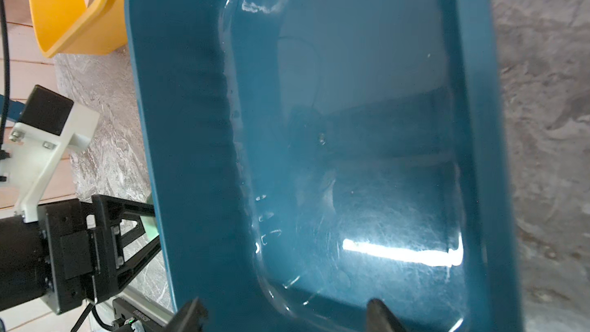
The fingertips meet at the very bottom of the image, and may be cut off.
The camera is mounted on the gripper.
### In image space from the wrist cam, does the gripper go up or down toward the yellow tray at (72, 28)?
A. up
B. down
A

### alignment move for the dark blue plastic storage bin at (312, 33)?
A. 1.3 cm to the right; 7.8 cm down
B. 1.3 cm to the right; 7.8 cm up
B

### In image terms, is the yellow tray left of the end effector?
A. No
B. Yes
B

